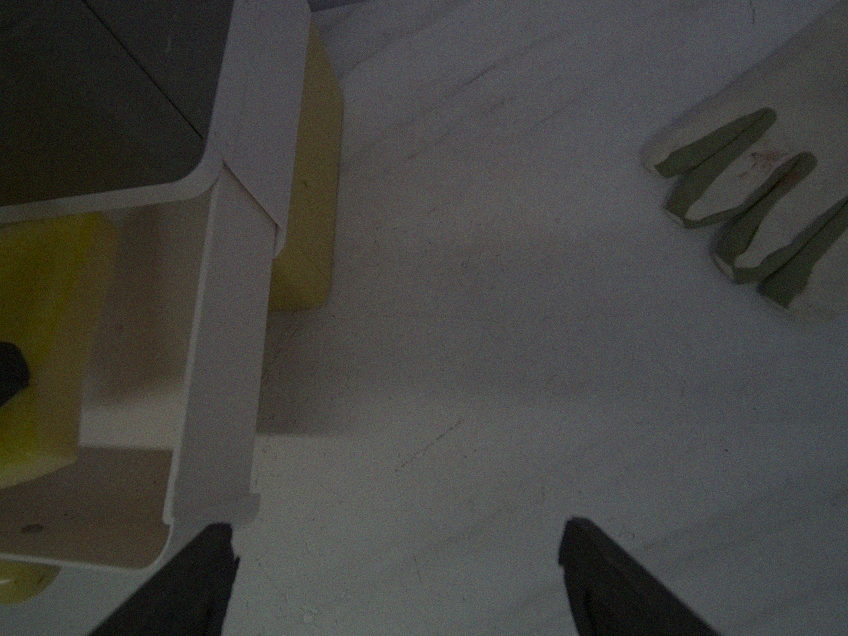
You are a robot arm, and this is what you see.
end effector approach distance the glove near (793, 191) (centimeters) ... 18.4
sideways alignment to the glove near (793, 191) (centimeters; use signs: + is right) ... 24.7
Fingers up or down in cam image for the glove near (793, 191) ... up
